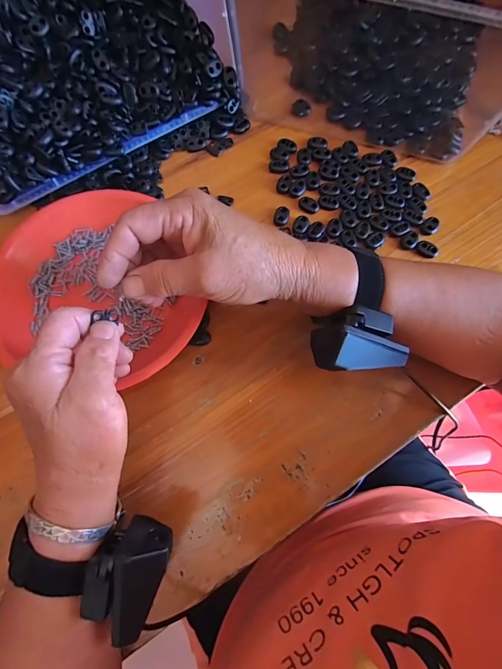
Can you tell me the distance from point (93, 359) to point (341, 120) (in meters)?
0.38

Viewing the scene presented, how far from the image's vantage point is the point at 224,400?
1.003ft

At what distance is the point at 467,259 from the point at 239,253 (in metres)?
0.27

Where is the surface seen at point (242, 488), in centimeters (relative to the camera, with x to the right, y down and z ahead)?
(-0.7, 12.8, 28.4)

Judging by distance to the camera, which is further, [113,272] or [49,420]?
[113,272]

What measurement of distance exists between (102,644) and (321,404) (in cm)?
22.0

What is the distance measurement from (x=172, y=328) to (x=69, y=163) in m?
0.20

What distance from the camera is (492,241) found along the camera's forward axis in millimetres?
359

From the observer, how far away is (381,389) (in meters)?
0.31

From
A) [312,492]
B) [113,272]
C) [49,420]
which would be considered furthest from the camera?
[312,492]

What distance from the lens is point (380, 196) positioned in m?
0.36

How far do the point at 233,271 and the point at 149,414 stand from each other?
16.2cm

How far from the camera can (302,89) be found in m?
0.40

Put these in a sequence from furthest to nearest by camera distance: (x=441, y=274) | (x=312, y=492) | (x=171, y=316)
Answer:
(x=171, y=316) > (x=312, y=492) > (x=441, y=274)

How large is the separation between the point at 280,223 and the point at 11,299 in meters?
0.27

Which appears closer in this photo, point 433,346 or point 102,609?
point 102,609

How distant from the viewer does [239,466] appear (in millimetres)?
289

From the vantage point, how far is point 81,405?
18.7 centimetres

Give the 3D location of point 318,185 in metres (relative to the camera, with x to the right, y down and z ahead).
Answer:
(0.072, -0.158, 0.366)

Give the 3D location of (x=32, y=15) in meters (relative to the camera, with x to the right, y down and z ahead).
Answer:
(-0.211, -0.308, 0.331)

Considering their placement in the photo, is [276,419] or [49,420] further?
[276,419]

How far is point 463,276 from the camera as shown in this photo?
0.25 m

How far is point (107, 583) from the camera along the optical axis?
193 millimetres
